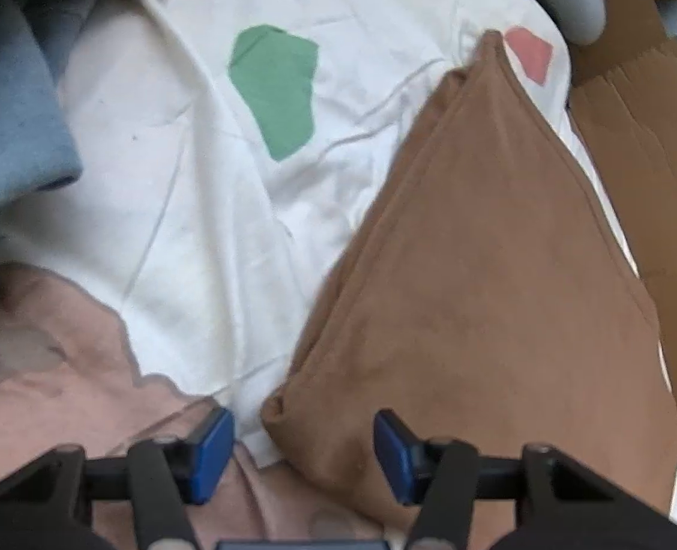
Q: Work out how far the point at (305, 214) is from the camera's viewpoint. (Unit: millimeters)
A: roughly 190 mm
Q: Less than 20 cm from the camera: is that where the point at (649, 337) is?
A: no
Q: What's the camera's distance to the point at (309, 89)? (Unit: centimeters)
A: roughly 20.3 cm
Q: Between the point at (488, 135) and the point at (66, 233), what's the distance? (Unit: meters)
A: roughly 0.241 m
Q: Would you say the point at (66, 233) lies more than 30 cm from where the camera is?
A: no
